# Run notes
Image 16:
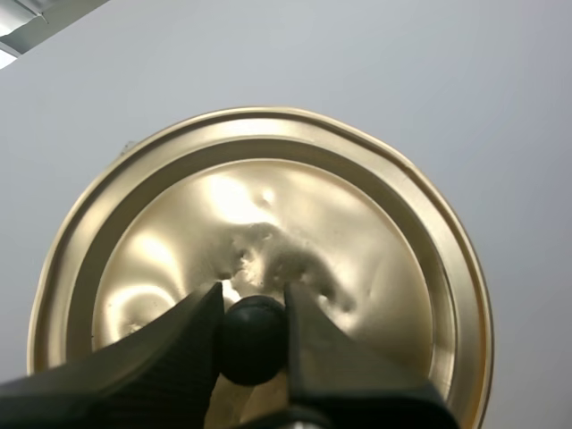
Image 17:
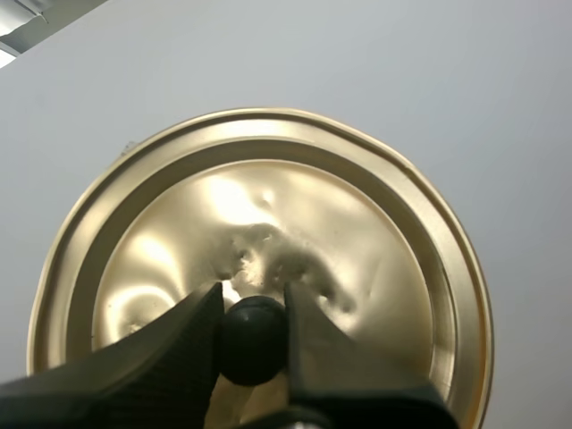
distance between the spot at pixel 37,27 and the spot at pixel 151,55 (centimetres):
17.9
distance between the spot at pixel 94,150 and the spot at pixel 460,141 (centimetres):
32.0
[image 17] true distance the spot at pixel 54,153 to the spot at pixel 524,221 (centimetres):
40.7
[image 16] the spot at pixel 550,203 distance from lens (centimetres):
27.3
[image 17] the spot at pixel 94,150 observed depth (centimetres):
31.1
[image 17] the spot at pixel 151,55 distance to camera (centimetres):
32.9
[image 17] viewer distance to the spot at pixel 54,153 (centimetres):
31.3
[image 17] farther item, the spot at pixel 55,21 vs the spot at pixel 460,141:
spot at pixel 55,21
